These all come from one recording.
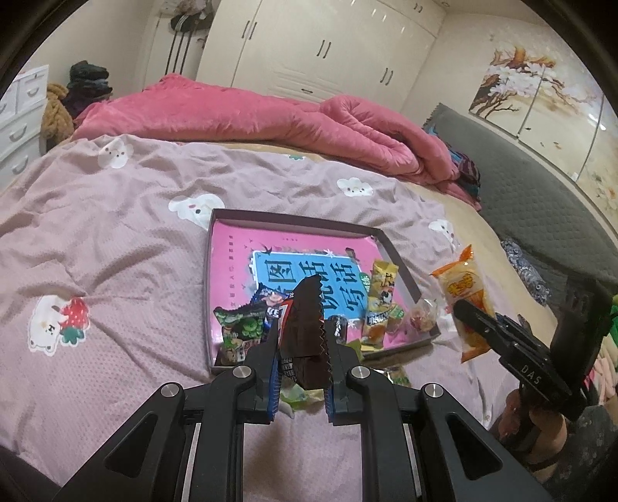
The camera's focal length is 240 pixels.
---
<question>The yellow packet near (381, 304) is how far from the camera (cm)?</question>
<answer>27.8</answer>
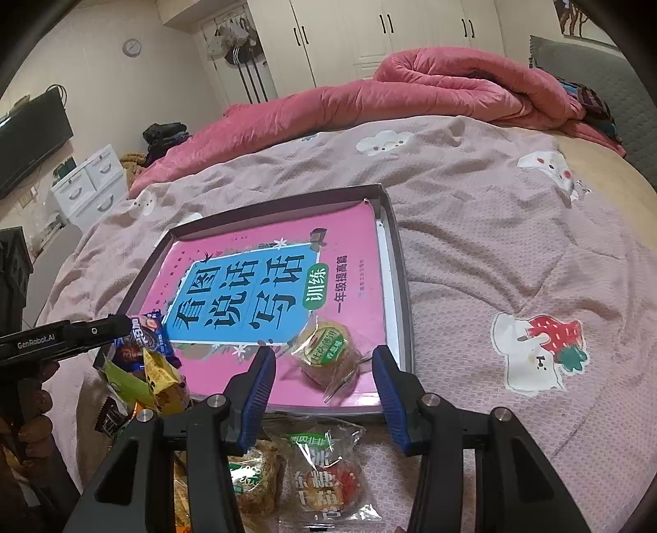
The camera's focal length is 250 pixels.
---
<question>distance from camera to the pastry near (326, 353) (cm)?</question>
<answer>14.4</answer>
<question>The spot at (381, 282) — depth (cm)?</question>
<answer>19.8</answer>
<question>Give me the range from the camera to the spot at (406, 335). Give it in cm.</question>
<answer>14.4</answer>
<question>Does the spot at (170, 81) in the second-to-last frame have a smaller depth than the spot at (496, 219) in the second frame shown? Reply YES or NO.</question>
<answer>NO</answer>
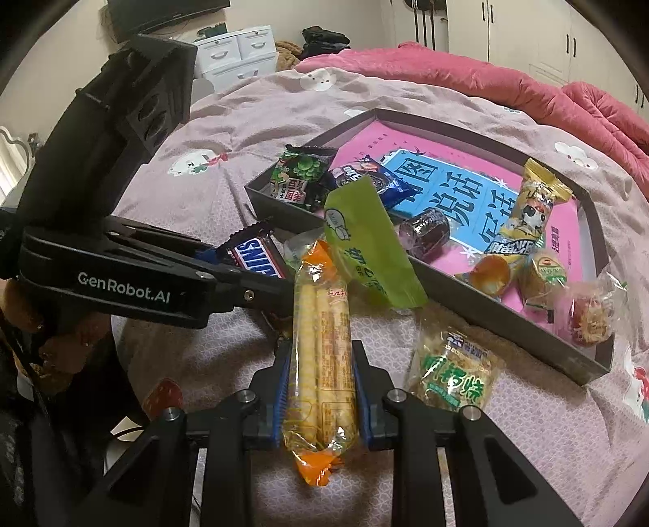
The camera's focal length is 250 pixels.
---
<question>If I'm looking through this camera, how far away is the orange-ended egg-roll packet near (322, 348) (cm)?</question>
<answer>9.4</answer>
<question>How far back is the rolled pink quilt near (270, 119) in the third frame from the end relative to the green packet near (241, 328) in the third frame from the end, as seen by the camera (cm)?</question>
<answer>42.5</answer>
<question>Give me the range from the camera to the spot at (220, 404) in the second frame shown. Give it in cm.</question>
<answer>7.1</answer>
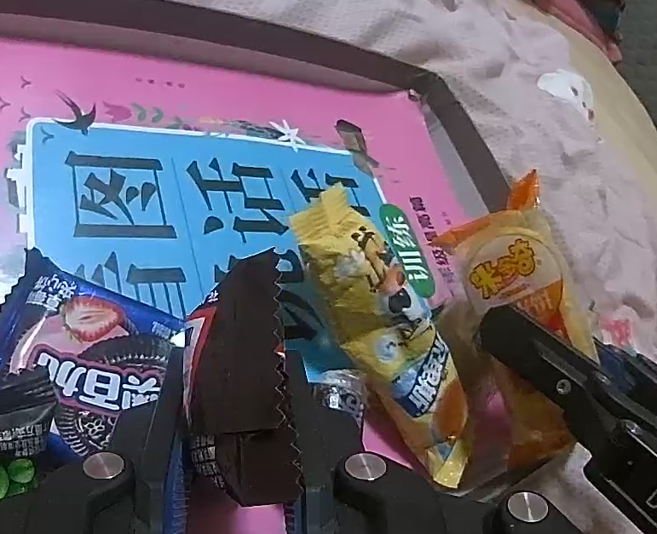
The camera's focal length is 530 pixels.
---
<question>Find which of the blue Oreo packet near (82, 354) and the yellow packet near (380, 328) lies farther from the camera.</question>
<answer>yellow packet</answer>
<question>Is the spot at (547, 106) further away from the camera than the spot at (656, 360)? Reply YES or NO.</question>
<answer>YES</answer>
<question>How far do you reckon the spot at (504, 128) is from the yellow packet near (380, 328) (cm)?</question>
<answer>23.6</answer>
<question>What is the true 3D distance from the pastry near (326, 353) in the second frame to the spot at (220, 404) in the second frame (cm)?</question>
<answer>8.1</answer>
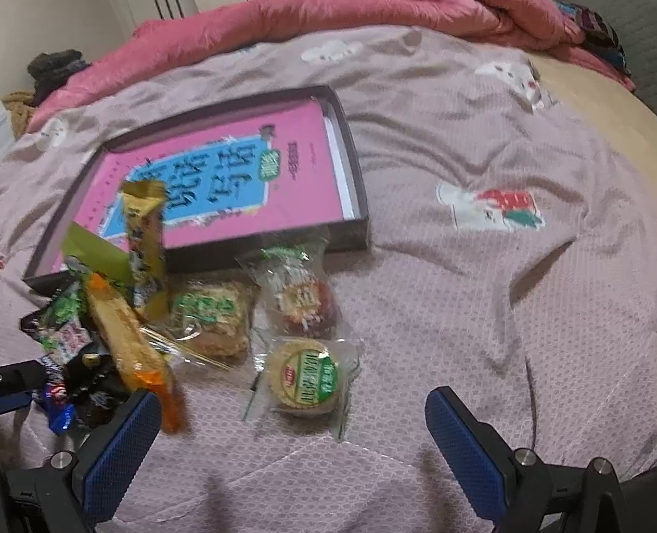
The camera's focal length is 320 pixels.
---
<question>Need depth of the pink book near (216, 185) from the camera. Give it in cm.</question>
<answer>26.8</answer>
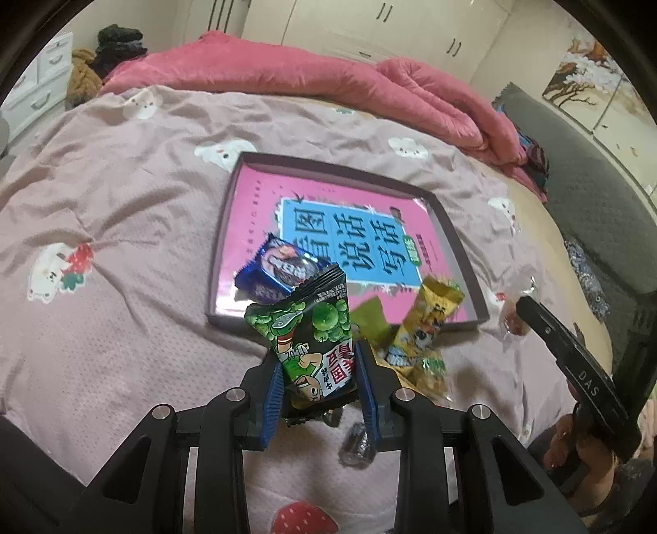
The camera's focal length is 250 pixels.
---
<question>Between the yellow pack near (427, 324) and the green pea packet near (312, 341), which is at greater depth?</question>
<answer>yellow pack</answer>
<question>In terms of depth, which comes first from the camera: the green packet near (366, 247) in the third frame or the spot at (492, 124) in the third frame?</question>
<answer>green packet near (366, 247) in the third frame</answer>
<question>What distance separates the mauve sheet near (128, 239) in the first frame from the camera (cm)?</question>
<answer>24.4</answer>
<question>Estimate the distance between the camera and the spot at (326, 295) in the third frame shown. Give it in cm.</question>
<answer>11.2</answer>
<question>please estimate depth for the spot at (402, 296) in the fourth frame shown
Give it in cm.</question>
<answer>17.8</answer>
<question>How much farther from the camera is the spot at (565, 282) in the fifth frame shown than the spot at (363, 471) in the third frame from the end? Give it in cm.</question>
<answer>10.1</answer>
